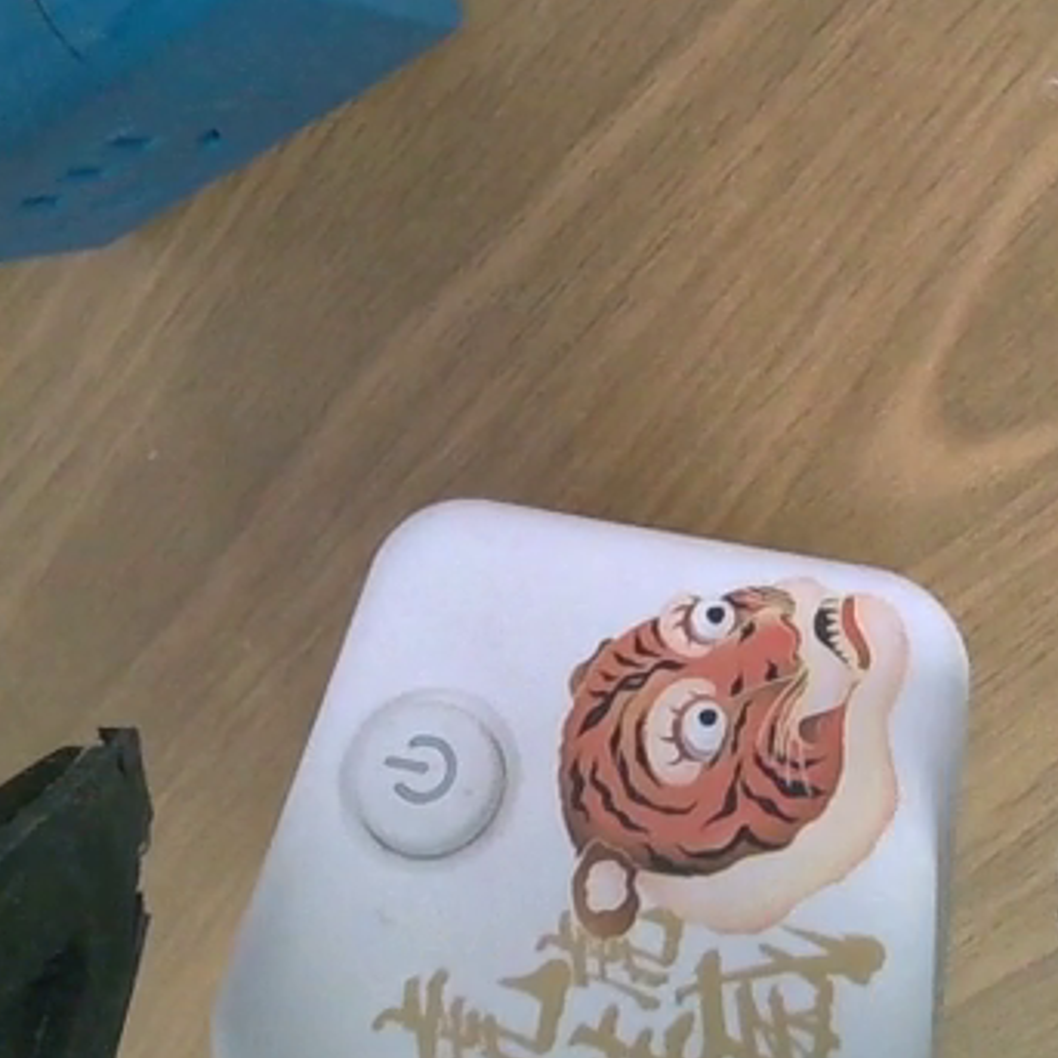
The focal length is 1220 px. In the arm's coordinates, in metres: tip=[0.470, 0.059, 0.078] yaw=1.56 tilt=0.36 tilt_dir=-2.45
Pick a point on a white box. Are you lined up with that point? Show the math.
White box: pixel (593, 862)
Going straight down, the gripper lands at: (618, 781)
Error right in the image ≈ -0.002 m
Error up in the image ≈ -0.005 m
Image right, in the arm's axes = (cos(yaw), sin(yaw)) = (cos(1.56), sin(1.56)) = (0.011, 1.000)
Image up, in the arm's axes = (-sin(yaw), cos(yaw)) = (-1.000, 0.011)
Move = error right × image right + error up × image up = -0.002 × (0.011, 1.000) + (-0.005) × (-1.000, 0.011) = (0.005, -0.002) m
New position = tip + move = (0.470, 0.059) + (0.005, -0.002) = (0.475, 0.057) m
Distance to move = √(0.005² + (-0.002)²) = 0.005 m
Lined up (within 0.02 m)? 0.005 < 0.02, so yes
